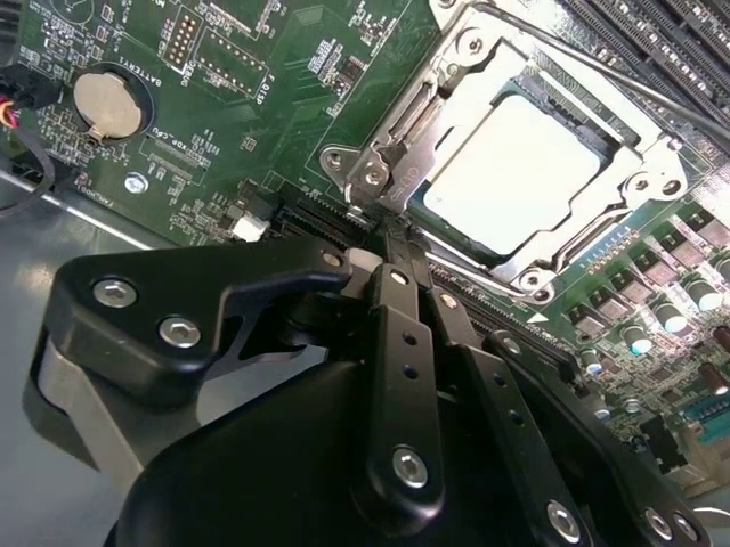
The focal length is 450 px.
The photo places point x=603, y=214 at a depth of 14.8 centimetres.
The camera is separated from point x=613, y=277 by 16.7 centimetres.
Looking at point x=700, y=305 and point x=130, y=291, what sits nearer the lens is point x=130, y=291.
